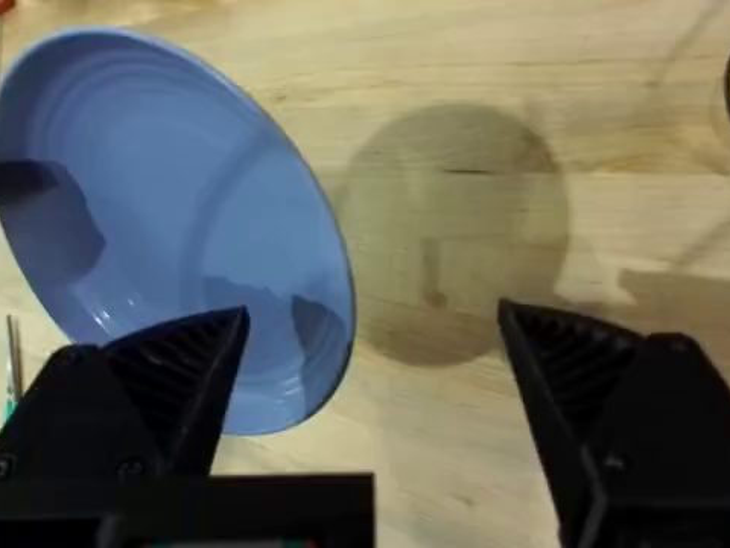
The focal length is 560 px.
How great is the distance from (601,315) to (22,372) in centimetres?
68.1

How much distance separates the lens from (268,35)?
449mm

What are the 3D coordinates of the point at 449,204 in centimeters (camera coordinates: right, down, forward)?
(5.5, -4.5, 36.2)

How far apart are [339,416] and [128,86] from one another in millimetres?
287

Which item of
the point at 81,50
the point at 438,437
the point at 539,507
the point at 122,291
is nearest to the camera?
the point at 81,50

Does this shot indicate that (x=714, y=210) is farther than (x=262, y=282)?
Yes

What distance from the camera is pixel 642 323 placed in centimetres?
30.1

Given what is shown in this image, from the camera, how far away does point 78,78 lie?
0.653ft

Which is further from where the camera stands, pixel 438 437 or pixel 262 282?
pixel 438 437

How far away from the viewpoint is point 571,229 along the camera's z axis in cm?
32.0

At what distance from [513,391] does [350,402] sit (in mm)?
124

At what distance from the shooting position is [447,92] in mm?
361

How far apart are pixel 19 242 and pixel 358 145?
0.227 meters

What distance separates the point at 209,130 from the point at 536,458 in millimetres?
265

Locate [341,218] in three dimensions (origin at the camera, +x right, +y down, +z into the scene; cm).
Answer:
(-1.7, -4.1, 41.1)

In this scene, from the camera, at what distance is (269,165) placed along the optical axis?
0.622ft

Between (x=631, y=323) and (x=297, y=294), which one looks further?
(x=631, y=323)

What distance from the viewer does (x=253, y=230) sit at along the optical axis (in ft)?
0.704

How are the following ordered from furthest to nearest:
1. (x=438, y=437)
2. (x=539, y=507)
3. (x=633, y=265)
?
1. (x=438, y=437)
2. (x=539, y=507)
3. (x=633, y=265)

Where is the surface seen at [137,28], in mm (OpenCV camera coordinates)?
(-225, -244, 547)

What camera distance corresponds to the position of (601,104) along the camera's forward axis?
0.309 metres

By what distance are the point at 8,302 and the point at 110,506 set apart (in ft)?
2.388

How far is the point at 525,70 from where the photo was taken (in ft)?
1.091
